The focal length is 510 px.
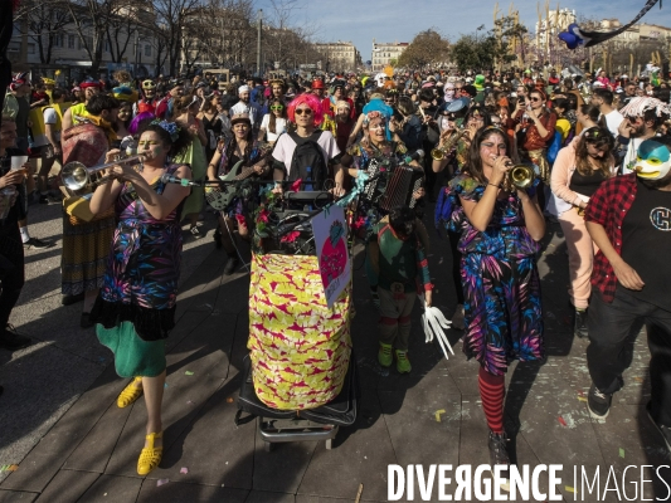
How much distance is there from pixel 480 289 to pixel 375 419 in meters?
1.13

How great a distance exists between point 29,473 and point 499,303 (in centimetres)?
283

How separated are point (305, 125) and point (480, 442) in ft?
10.5

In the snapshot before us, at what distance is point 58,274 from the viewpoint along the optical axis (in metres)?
5.54

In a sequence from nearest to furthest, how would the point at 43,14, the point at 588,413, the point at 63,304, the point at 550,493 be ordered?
the point at 550,493 → the point at 588,413 → the point at 63,304 → the point at 43,14

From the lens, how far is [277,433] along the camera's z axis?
296 cm

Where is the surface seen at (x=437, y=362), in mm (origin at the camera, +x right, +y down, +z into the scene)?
(811, 885, 4036)

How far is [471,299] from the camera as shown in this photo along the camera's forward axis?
2.99 m

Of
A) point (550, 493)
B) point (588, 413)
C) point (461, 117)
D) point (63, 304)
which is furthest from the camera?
point (461, 117)

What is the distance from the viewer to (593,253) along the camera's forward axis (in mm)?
4386

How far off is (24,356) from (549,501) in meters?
3.88

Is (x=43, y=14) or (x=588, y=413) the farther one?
(x=43, y=14)

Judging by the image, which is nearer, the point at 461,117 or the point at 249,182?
the point at 249,182

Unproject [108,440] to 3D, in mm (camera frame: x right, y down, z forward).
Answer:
(-1398, 1169, 3140)

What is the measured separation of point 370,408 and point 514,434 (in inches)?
36.6

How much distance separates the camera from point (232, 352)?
4.14m

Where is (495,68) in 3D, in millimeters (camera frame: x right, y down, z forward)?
(9710, -11123, 30806)

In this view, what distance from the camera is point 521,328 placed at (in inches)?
116

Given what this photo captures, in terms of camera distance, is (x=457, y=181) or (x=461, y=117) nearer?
(x=457, y=181)

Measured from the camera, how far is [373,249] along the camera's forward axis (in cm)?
388

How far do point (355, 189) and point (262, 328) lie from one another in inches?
36.3

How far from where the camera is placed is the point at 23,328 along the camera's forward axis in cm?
445

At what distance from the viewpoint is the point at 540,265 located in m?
5.99
